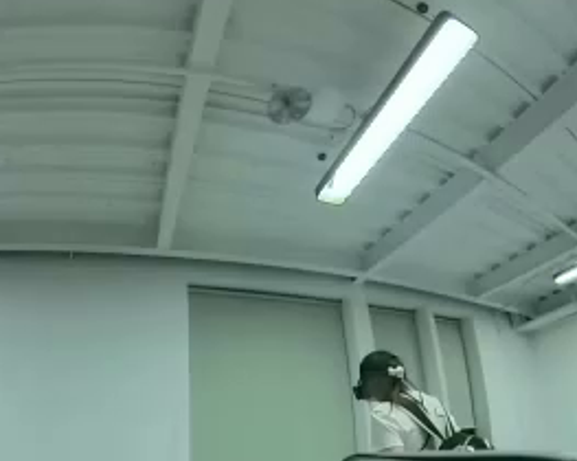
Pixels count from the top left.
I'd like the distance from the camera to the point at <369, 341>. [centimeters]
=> Around 288.5 centimeters.
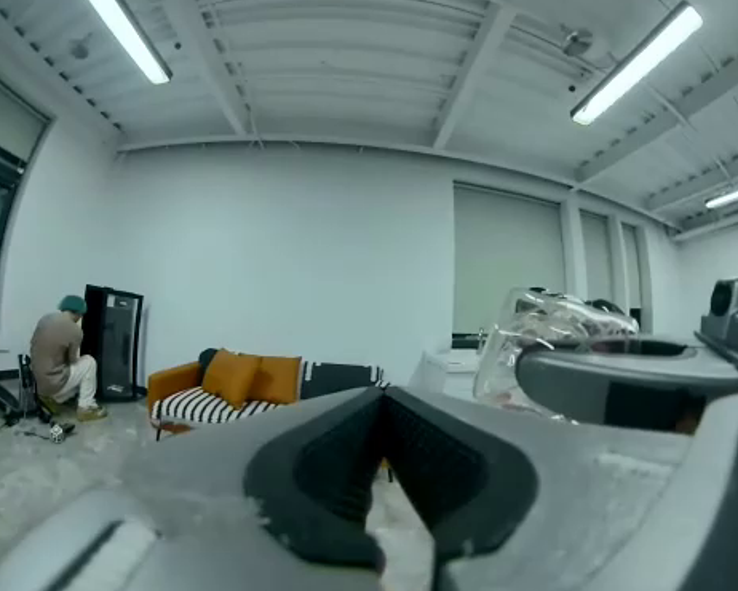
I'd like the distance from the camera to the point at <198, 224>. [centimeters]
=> Around 192.7 centimeters.
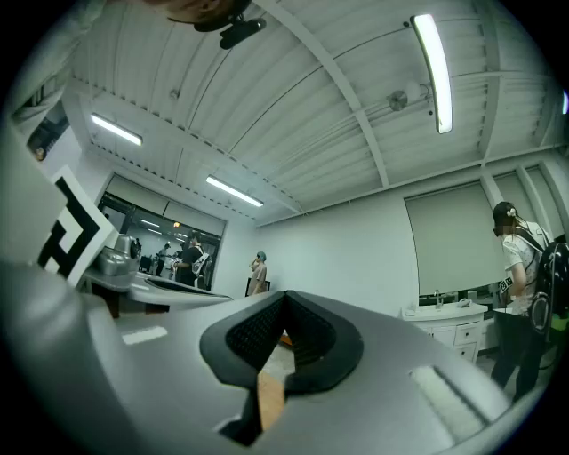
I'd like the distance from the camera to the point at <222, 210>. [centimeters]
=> Around 362.7 centimeters.
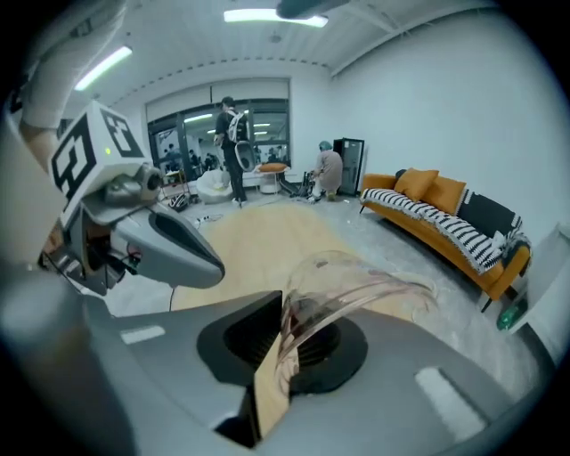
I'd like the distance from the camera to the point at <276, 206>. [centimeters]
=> Around 71.1 centimeters.
